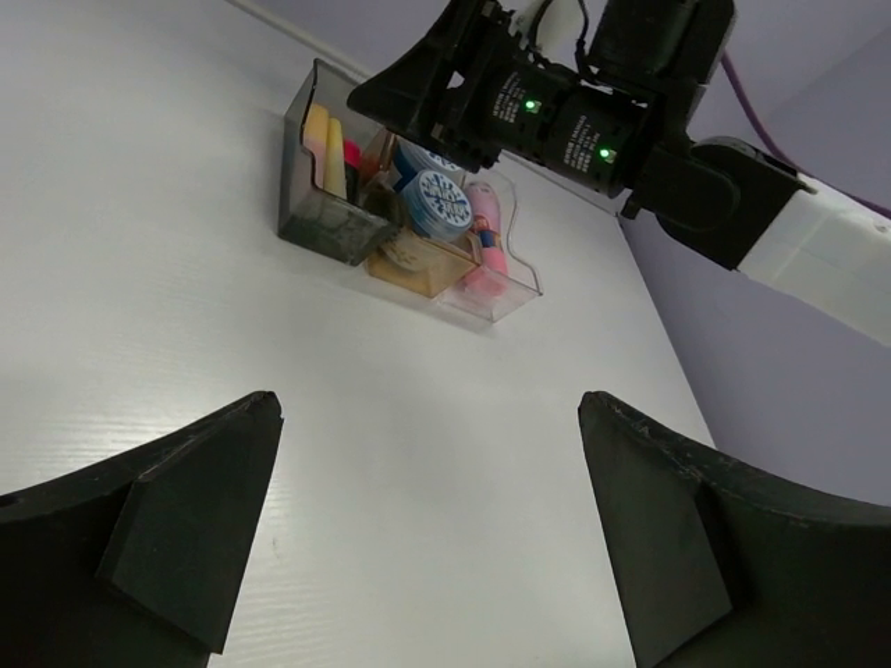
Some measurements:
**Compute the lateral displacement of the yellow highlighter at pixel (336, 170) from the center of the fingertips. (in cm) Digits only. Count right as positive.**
-8.7

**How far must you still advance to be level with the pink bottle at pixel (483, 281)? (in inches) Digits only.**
10.8

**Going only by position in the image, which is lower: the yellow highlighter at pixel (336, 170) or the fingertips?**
the fingertips

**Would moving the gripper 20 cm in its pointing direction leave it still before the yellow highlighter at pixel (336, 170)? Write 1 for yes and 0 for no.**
1

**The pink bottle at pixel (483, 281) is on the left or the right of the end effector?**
right

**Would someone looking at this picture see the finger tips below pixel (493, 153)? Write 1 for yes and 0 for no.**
1

